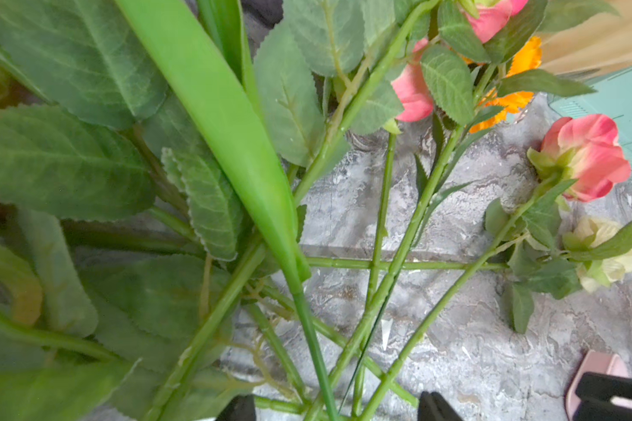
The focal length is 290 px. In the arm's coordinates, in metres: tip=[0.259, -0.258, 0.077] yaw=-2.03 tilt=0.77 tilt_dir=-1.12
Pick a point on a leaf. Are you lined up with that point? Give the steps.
Leaf: pixel (51, 164)
Going straight down, the gripper lands at: (278, 361)
Offset right in the picture ≈ -0.082 m
Offset up in the picture ≈ 0.070 m
Picture right, in the arm's axes = (cos(yaw), sin(yaw)) = (cos(-2.03), sin(-2.03)) = (-0.443, -0.896)
Picture up, in the arm's axes = (-sin(yaw), cos(yaw)) = (0.896, -0.443)
Move = offset right × picture right + offset up × picture up = -0.082 × (-0.443, -0.896) + 0.070 × (0.896, -0.443) = (0.099, 0.042) m
Target = tip + move = (0.259, -0.258) + (0.099, 0.042) = (0.358, -0.216) m
Distance to move = √(0.099² + 0.042²) = 0.108 m
Lined up (within 0.02 m)? 0.108 ≥ 0.02, so no
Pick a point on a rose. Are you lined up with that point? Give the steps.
Rose: pixel (580, 151)
Going straight down, the gripper lands at: (278, 361)
Offset right in the picture ≈ 0.277 m
Offset up in the picture ≈ 0.146 m
Picture right, in the arm's axes = (cos(yaw), sin(yaw)) = (cos(-2.03), sin(-2.03)) = (-0.443, -0.896)
Picture up, in the arm's axes = (-sin(yaw), cos(yaw)) = (0.896, -0.443)
Move = offset right × picture right + offset up × picture up = 0.277 × (-0.443, -0.896) + 0.146 × (0.896, -0.443) = (0.008, -0.313) m
Target = tip + move = (0.259, -0.258) + (0.008, -0.313) = (0.267, -0.571) m
Distance to move = √(0.008² + (-0.313)²) = 0.313 m
Lined up (within 0.02 m)? 0.313 ≥ 0.02, so no
